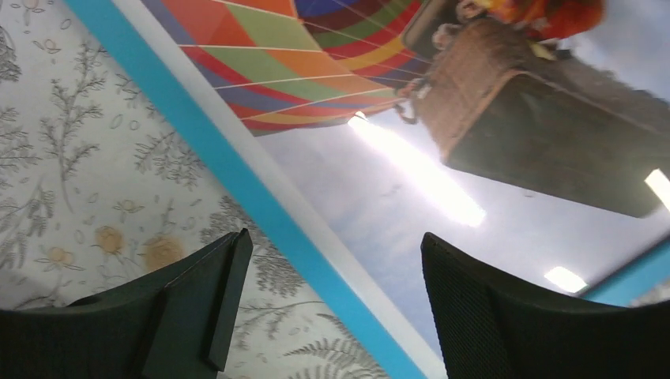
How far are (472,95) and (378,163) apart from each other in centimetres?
7.5

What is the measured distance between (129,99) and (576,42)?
290mm

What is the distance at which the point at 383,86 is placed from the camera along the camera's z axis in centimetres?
21.5

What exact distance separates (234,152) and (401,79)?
117mm

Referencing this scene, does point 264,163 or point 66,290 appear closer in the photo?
point 264,163

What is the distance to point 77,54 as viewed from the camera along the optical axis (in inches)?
8.31

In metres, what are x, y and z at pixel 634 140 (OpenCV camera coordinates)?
(0.204, -0.036, 0.230)

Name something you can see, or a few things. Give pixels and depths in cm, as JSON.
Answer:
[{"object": "floral tablecloth", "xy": [79, 158], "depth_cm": 22.4}]

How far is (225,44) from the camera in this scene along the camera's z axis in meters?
0.206

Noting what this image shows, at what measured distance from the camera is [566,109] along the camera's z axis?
22.3cm

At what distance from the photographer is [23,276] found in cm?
23.9

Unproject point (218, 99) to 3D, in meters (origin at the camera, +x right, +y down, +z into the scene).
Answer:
(-0.074, -0.059, 0.213)

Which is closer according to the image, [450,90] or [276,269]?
[450,90]

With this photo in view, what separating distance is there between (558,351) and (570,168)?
0.718ft

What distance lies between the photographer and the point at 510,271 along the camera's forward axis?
24.7 centimetres

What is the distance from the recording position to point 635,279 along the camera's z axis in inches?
9.71

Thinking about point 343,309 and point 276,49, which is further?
point 343,309

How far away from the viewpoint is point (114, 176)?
0.228 m
